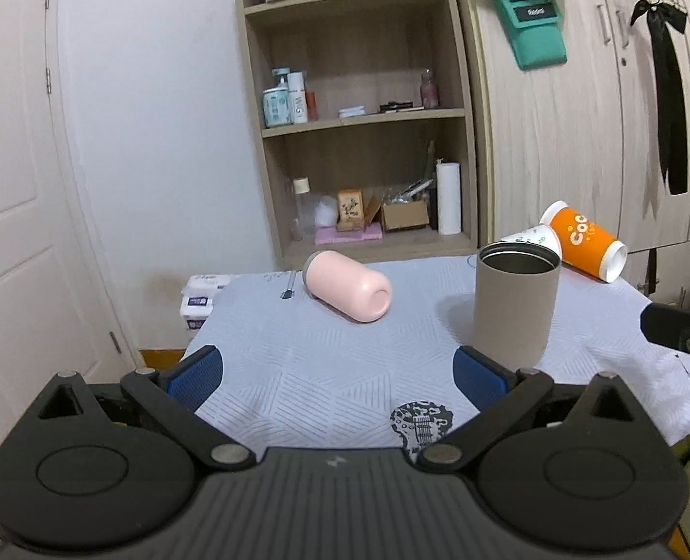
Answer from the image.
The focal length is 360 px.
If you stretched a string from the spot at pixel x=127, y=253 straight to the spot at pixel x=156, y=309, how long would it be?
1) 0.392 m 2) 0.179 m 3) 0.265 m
3
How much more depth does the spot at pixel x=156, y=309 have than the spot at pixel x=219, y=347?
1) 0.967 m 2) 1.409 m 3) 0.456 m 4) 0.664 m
1
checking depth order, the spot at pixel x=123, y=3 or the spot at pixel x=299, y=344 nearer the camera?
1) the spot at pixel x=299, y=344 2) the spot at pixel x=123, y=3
1
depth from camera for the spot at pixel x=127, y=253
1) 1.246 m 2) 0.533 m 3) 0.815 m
1
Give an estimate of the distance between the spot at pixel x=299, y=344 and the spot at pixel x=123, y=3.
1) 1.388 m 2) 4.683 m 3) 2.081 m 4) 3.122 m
1
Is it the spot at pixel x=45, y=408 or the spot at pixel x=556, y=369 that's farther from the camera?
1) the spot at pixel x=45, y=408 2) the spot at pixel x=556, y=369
2
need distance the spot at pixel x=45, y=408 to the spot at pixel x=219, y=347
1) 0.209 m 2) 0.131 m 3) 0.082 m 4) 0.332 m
4
